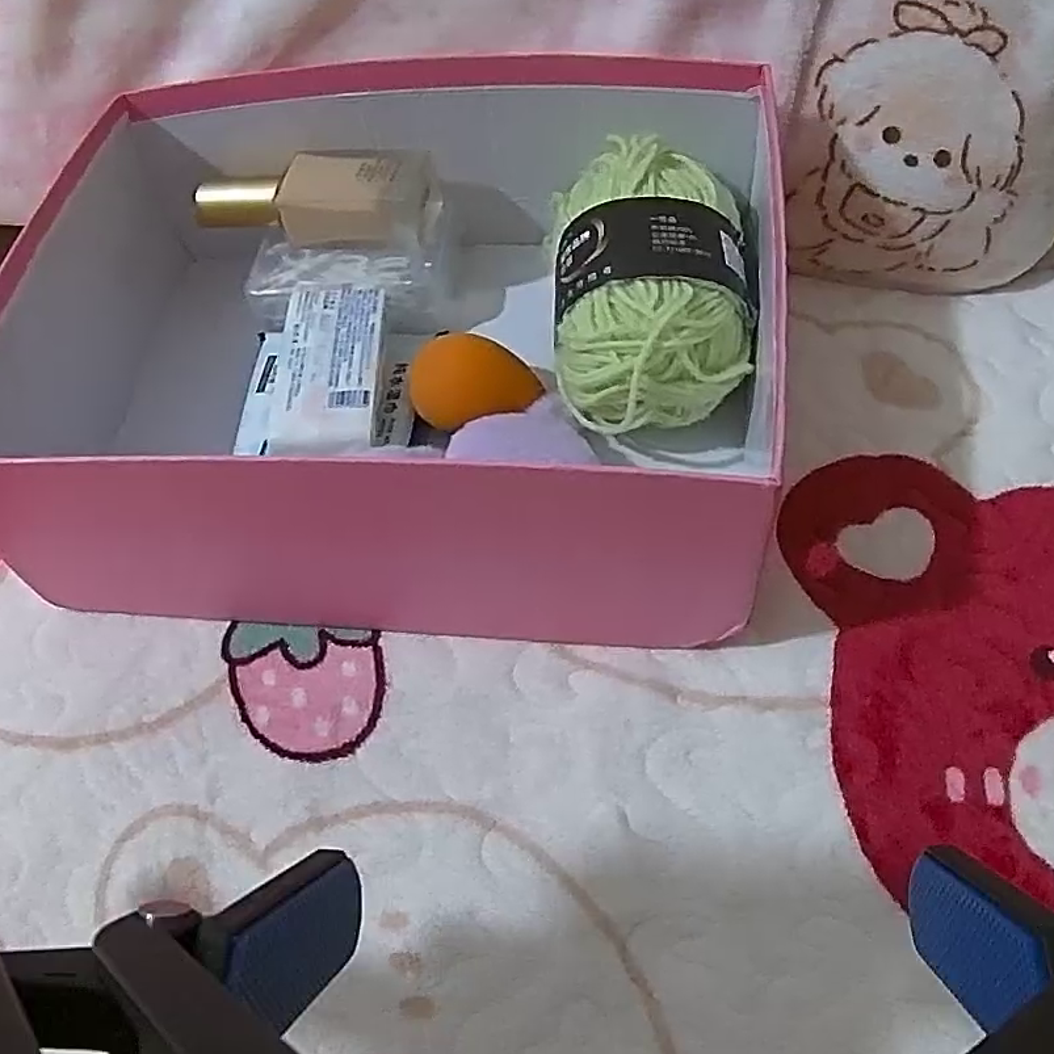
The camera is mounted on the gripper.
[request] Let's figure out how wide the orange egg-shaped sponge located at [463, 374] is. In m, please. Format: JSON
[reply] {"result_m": 0.046}
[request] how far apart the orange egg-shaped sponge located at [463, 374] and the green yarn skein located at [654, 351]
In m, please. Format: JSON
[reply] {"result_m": 0.081}
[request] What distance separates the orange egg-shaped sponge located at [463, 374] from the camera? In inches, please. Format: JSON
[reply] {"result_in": 14.2}
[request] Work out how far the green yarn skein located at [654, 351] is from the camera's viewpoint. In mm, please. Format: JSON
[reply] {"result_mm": 321}
